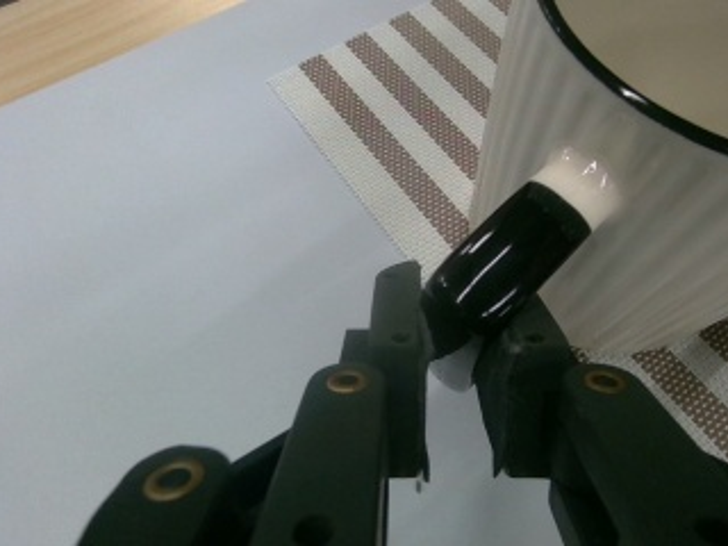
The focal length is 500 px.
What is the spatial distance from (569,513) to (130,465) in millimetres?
127

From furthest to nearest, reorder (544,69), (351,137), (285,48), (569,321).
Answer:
(285,48), (351,137), (569,321), (544,69)

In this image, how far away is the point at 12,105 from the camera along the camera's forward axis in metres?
0.211

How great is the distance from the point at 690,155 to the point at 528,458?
52mm

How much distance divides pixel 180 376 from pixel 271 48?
14.2cm

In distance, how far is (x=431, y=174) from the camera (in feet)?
0.598

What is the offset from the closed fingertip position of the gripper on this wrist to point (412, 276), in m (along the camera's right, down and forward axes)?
(-0.009, -0.007, -0.020)

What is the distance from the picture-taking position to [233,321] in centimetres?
16.4

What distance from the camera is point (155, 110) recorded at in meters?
0.205

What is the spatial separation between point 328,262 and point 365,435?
0.113 meters

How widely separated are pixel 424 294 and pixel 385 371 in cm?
1.5

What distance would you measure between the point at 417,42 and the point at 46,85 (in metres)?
0.168

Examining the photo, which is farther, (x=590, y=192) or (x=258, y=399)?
(x=258, y=399)

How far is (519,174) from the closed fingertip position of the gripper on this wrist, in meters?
0.036

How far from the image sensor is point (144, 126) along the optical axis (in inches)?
7.95

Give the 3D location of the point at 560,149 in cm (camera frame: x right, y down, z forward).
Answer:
(3.0, -1.9, 7.4)

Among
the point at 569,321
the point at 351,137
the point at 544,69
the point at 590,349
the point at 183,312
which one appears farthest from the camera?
the point at 351,137

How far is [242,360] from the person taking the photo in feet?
0.518

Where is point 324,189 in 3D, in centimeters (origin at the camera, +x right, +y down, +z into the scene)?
(-1.4, -3.0, 18.3)

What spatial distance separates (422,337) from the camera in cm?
7.8

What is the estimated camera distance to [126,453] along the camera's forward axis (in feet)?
0.488

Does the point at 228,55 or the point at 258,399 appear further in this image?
the point at 228,55

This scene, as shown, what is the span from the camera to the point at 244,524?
63 millimetres

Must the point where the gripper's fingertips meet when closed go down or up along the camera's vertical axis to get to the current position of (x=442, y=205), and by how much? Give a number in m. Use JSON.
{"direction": "up", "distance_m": 0.032}

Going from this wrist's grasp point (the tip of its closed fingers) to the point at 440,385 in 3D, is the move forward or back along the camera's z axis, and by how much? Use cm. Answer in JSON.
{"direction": "forward", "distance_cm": 3.7}

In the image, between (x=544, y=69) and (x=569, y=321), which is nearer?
(x=544, y=69)

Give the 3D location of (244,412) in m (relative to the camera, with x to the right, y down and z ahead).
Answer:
(-0.036, 0.042, 0.151)
